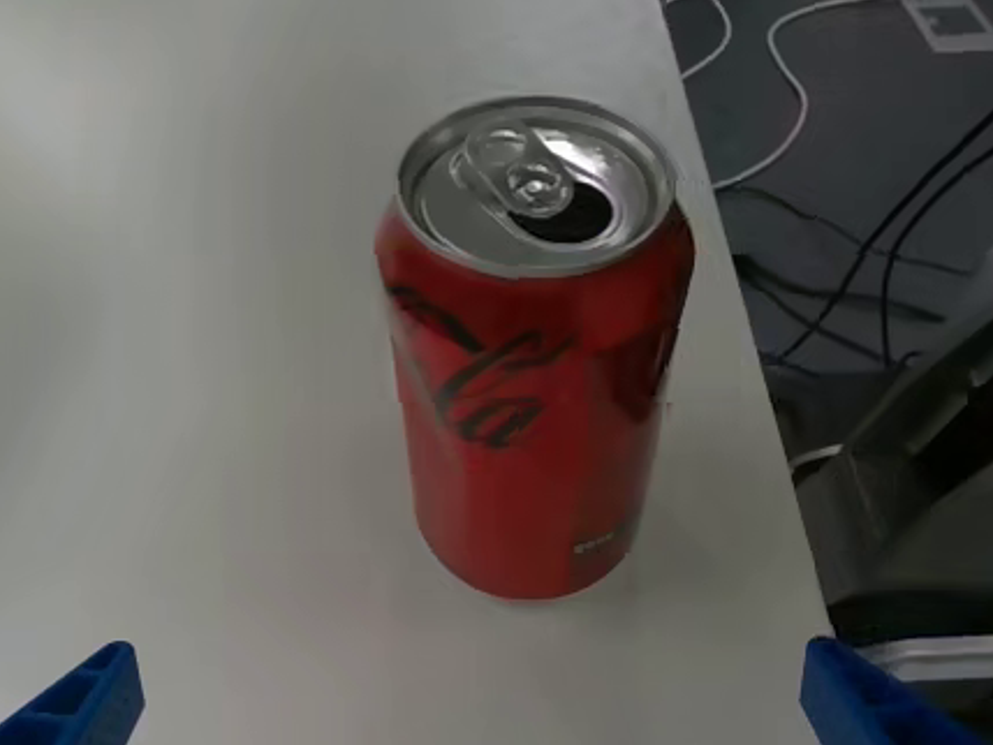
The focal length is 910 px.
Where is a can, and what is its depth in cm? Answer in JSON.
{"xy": [538, 297], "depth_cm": 16.5}
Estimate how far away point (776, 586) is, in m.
0.26
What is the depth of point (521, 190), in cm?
17.9
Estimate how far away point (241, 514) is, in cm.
27.8
